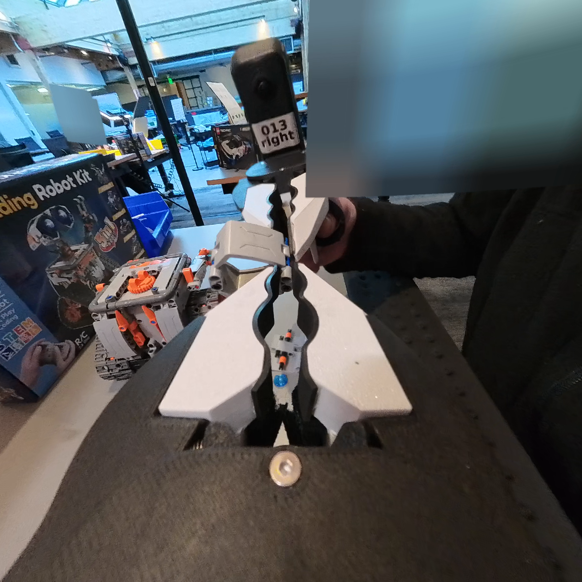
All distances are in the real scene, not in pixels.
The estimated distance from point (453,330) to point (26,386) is 59.2in.
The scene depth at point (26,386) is 11.6in.
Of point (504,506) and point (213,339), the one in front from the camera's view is point (504,506).
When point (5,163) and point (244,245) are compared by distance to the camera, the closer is point (244,245).
